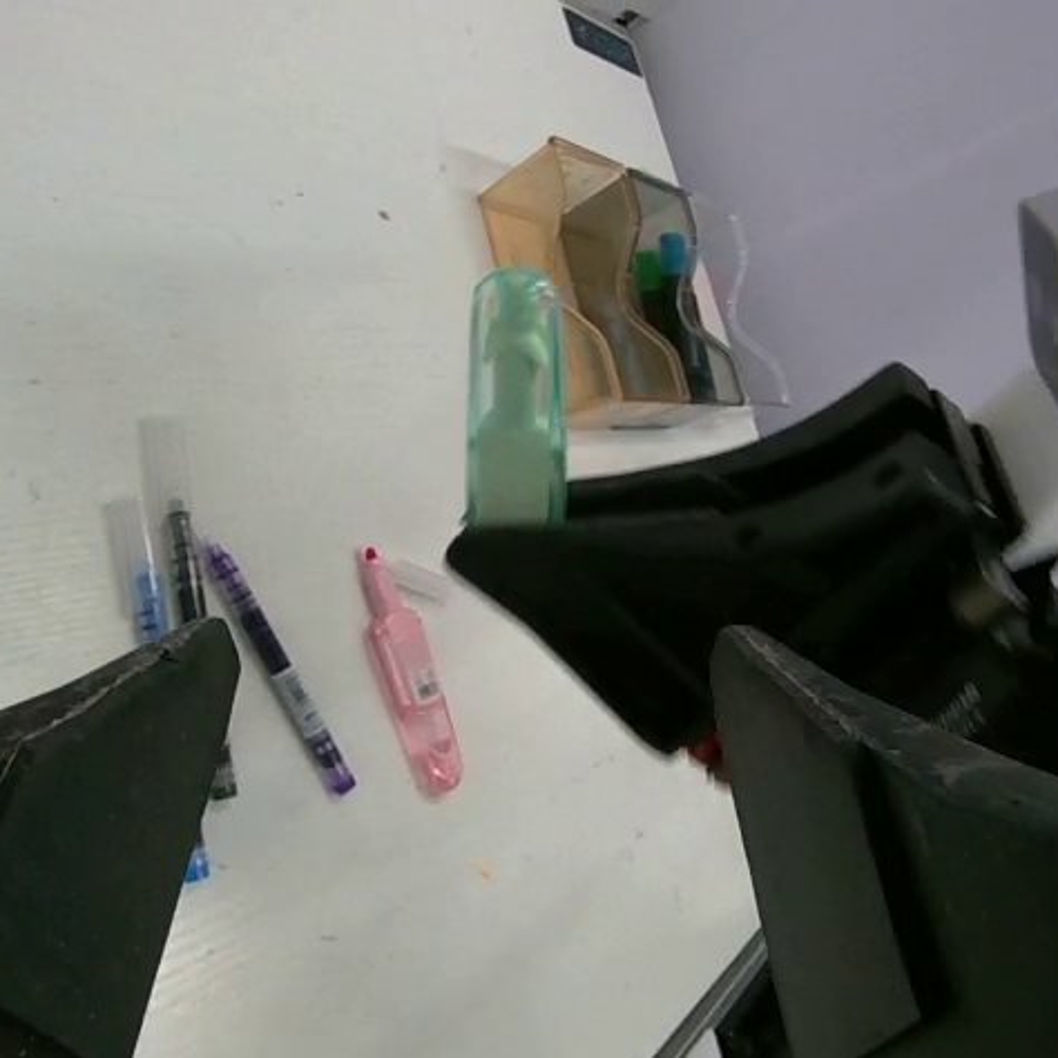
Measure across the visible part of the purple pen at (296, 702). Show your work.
True size ≈ 11.7 cm
Endpoints: (206, 541), (345, 790)
Apparent size = √((345 - 206)² + (790 - 541)²) = 285 px
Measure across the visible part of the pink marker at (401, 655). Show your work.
True size ≈ 11.9 cm
Endpoints: (367, 547), (444, 792)
Apparent size = √((444 - 367)² + (792 - 547)²) = 257 px
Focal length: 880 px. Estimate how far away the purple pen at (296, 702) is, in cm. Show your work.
Distance from the camera = focal length · true size / apparent size = 880 · 11.7 / 285 = 36.1 cm
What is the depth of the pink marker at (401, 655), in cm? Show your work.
Distance from the camera = focal length · true size / apparent size = 880 · 11.9 / 257 = 40.7 cm
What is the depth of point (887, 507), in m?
0.181
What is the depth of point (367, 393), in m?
0.434
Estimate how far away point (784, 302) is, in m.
0.791
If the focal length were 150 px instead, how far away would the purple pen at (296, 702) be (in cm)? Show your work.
Distance from the camera = focal length · true size / apparent size = 150 · 11.7 / 285 = 6.2 cm
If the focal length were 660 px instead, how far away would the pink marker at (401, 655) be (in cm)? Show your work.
Distance from the camera = focal length · true size / apparent size = 660 · 11.9 / 257 = 30.6 cm
